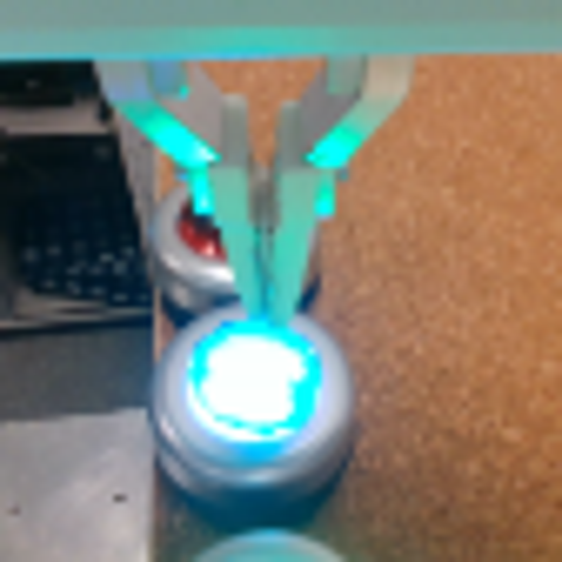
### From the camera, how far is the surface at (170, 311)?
Approximately 28.6 centimetres.

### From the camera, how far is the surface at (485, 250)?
Approximately 31.5 centimetres.

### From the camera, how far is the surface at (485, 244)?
Approximately 31.7 centimetres.

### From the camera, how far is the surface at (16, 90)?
Approximately 161.2 centimetres.

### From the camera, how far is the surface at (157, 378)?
Approximately 22.9 centimetres.

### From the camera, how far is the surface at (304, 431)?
Approximately 21.8 centimetres.

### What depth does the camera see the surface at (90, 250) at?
Approximately 185.8 centimetres.

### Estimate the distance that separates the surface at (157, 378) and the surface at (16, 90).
Approximately 156.7 centimetres.

